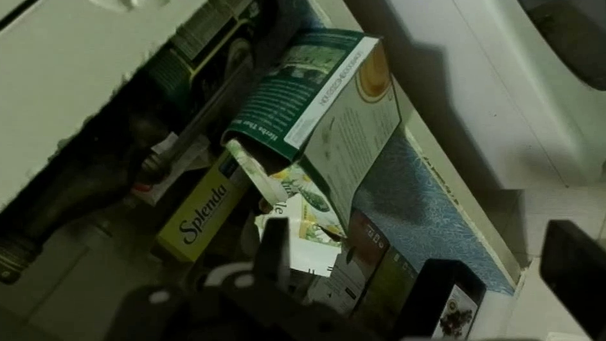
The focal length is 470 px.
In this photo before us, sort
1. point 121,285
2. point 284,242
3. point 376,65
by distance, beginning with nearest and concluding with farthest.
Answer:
point 284,242
point 376,65
point 121,285

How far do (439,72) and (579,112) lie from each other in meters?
0.132

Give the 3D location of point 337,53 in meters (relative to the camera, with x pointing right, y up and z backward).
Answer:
(0.022, 0.075, -0.302)

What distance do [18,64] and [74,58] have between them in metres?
0.021

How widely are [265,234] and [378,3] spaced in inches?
12.97

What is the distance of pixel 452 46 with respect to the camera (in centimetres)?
40.7

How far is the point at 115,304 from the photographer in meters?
0.535

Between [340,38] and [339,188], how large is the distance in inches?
3.92

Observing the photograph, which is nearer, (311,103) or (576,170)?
(311,103)

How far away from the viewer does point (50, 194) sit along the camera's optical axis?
0.257 meters

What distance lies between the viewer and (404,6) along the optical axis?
1.322 feet

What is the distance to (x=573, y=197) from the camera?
0.538m

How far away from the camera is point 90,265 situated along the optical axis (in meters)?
0.519

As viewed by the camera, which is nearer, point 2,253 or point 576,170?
point 2,253

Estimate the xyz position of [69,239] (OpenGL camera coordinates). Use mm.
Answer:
(-245, -73, -506)

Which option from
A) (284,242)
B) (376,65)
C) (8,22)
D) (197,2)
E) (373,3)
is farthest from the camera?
(373,3)

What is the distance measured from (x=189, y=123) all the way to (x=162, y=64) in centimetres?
4.5

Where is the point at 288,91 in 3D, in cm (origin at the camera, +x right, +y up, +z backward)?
(-0.8, 4.7, -28.2)

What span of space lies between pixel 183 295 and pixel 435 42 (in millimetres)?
363

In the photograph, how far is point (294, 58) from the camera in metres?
0.309

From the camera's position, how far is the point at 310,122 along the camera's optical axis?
0.890ft

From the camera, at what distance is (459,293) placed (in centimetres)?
48.6

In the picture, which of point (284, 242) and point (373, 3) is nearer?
point (284, 242)
